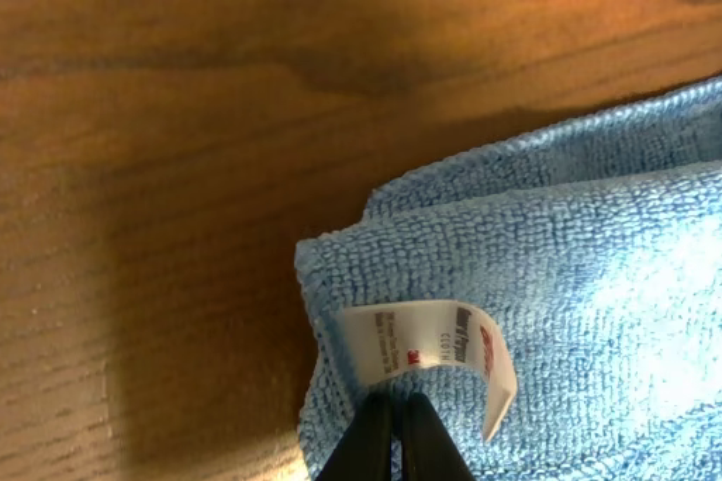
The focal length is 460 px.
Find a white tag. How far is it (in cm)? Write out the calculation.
Location: (420, 335)
Edges: (344, 309), (516, 390)
Span in the image = √((516 - 344)² + (390 - 309)²) = 190 px
Physical span ≈ 4.0 cm
Depth = focal length · physical span / span in the image = 460 · 4.0 / 190 = 9.7 cm
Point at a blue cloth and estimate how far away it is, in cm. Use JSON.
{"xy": [632, 229], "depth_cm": 9.7}
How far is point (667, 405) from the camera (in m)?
0.107
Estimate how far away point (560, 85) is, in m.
0.103
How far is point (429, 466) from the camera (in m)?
0.064
